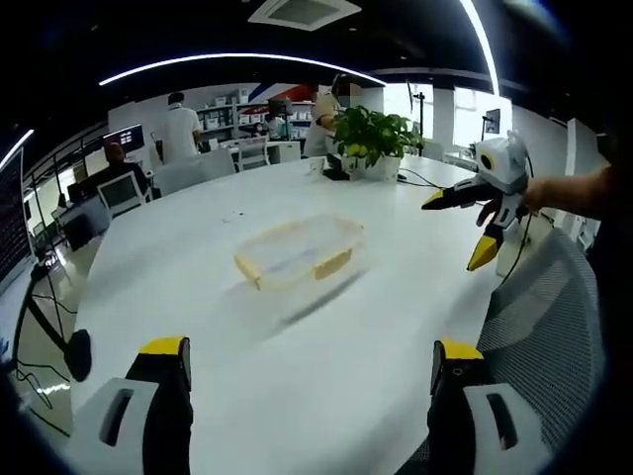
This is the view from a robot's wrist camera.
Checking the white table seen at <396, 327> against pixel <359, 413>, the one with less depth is pixel <359, 413>.
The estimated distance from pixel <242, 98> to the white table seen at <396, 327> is 687.0 cm.
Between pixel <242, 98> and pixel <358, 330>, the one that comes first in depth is pixel <358, 330>.
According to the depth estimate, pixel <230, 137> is 516.0 cm from the camera.
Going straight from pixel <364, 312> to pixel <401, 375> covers 10.1 cm.
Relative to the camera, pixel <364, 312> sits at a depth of 26.2 cm.
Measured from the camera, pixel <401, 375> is 17.9 cm away.
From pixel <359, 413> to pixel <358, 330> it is 10.7 cm.
